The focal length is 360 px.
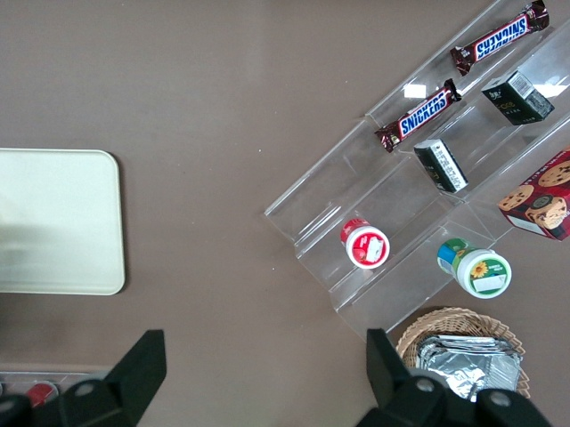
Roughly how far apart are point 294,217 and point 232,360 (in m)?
0.291

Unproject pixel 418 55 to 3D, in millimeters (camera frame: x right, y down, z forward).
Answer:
(202, -246, 562)

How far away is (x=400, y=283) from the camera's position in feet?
1.804

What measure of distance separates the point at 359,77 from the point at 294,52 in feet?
0.366

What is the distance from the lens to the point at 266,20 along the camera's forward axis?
556mm

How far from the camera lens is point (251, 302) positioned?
0.629m

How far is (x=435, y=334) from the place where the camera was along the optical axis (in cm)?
60.7

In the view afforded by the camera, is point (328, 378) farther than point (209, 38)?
Yes

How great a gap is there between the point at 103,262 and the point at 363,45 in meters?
0.569

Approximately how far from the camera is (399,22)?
0.554m

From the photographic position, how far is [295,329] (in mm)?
636

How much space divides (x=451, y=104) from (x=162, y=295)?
566mm

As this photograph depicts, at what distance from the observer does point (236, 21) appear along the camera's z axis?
1.826 feet

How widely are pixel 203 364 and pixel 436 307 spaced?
17.08 inches

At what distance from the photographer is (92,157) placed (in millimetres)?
592

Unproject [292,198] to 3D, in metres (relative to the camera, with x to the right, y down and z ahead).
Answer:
(0.003, -0.020, 0.596)

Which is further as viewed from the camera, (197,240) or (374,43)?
(197,240)

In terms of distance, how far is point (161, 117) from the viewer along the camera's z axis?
58.2cm

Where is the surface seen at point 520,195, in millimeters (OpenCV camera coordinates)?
(286, -19, 443)

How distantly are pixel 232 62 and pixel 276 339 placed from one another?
0.481 metres

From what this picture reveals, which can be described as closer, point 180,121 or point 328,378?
point 180,121
